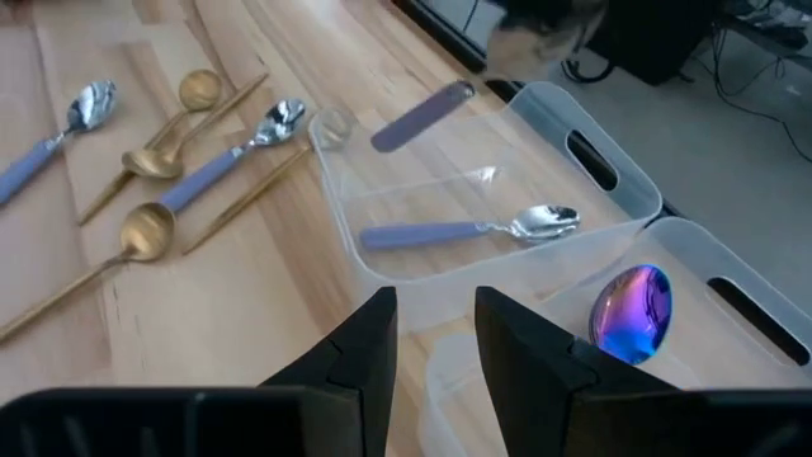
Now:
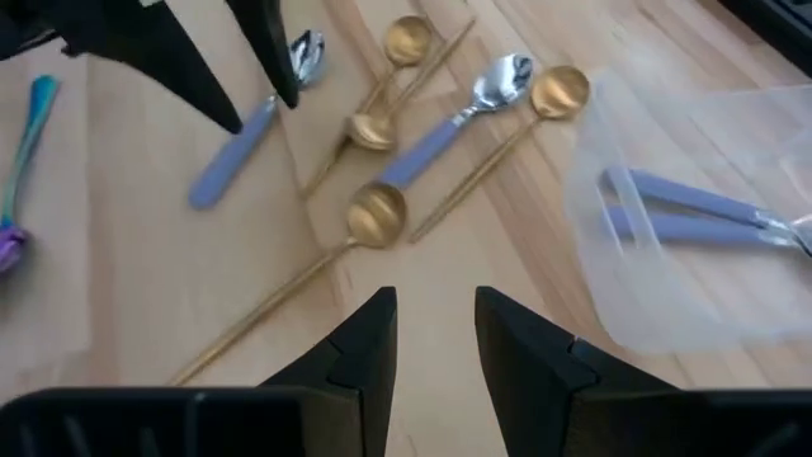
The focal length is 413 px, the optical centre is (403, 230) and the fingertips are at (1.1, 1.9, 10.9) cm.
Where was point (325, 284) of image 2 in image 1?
[89, 296]
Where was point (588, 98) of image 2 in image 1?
[351, 132]
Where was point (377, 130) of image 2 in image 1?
[161, 162]
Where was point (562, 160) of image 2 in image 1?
[329, 181]
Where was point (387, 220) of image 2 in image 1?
[155, 236]
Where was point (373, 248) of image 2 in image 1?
[142, 262]
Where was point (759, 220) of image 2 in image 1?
[485, 227]
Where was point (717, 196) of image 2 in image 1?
[456, 208]
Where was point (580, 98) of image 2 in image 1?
[344, 132]
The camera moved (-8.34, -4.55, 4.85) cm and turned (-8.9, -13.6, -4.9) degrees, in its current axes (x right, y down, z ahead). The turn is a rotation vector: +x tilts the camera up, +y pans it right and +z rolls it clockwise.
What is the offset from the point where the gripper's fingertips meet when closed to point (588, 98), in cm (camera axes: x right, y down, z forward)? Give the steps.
Match in image 1: (351, 132)
Lens distortion: small
Without the rotation = (351, 132) rotated by (8.9, 13.6, 4.9) degrees = (461, 61)
Shift in x = 461 - 588 = -127 px
Pixels from centre = 461 - 403 = 58 px
Depth = (focal length · move right - pixels from centre · move ahead) / shift = (413 · (-8.34) - 58 · 4.85) / (-127) = (-3444.42 - 281.3) / (-127) = -3725.72 / (-127) = 29.3 cm
Right of the camera ≈ 13.2 cm
Down from the camera ≈ -9.5 cm
From the fingertips = (right, down, depth) - fingertips = (13.2, -9.5, 29.3) - (1.1, 1.9, 10.9) = (12.1, -11.4, 18.4) cm
Would closing now pinch that exact spot? no
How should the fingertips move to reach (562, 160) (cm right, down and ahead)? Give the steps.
Match in image 1: (329, 181)
Lens distortion: small
Without the rotation = (329, 181) rotated by (8.9, 13.6, 4.9) degrees = (434, 113)
Shift in x = 434 - 562 = -128 px
Pixels from centre = 434 - 403 = 31 px
Depth = (focal length · move right - pixels from centre · move ahead) / shift = (413 · (-8.34) - 31 · 4.85) / (-128) = (-3444.42 - 150.35) / (-128) = -3594.77 / (-128) = 28.1 cm
Right of the camera = (x - centre x) · depth / focal length = (562 - 403) · 28.1 / 413 = 10.8 cm
Down from the camera = (y - centre y) · depth / focal length = (160 - 230) · 28.1 / 413 = -4.8 cm
From the fingertips = (right, down, depth) - fingertips = (10.8, -4.8, 28.1) - (1.1, 1.9, 10.9) = (9.7, -6.7, 17.2) cm
Would closing now pinch that exact spot? no
